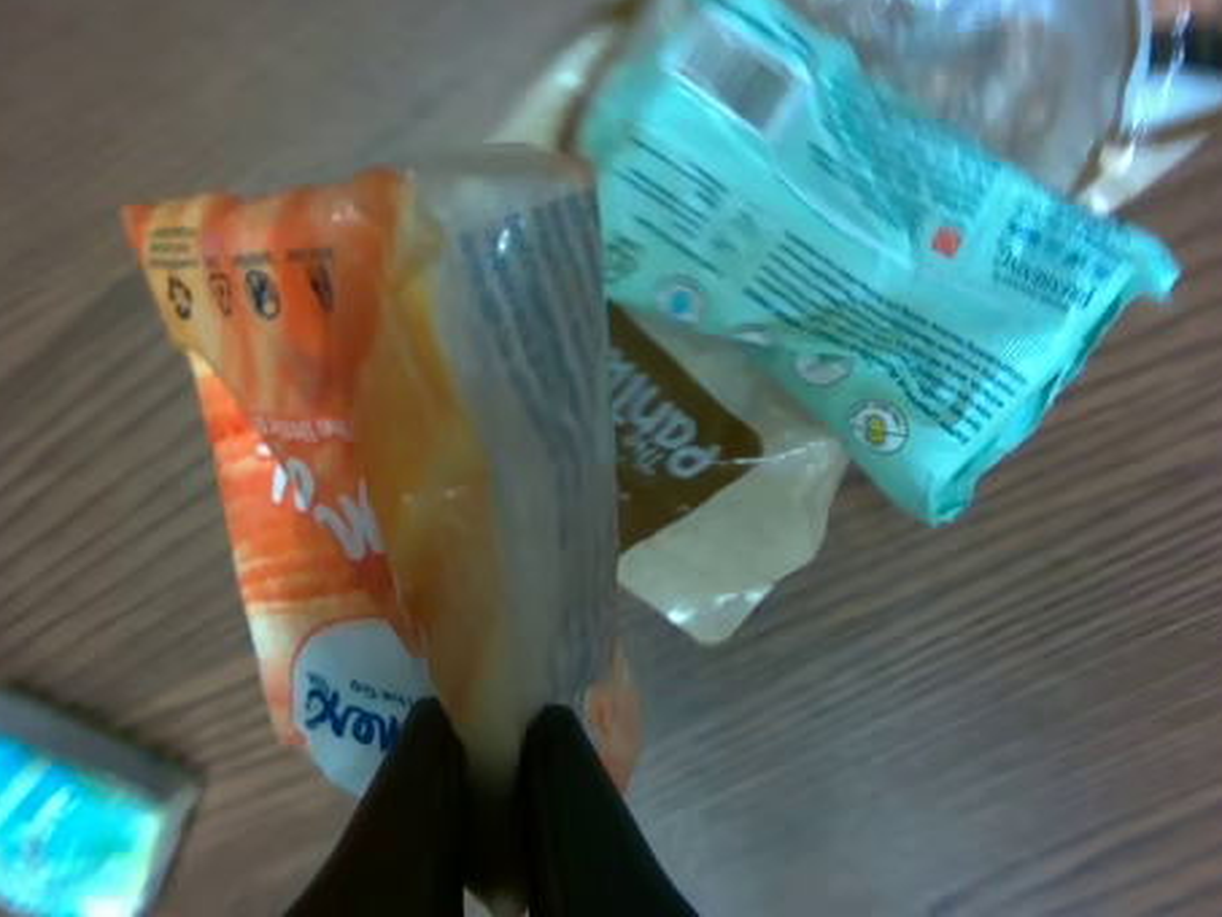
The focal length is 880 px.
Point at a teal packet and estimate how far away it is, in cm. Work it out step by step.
Position in the image: (824, 230)
Endpoints: (603, 91), (1059, 393)
Apparent size = √((1059 − 603)² + (393 − 91)²) = 547 px
Actual size ≈ 11.8 cm
Depth = focal length × actual size ÷ apparent size = 880 × 11.8 ÷ 547 = 19.0 cm
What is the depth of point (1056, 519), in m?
0.248
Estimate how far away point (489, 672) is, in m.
0.082
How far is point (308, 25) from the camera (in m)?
0.245
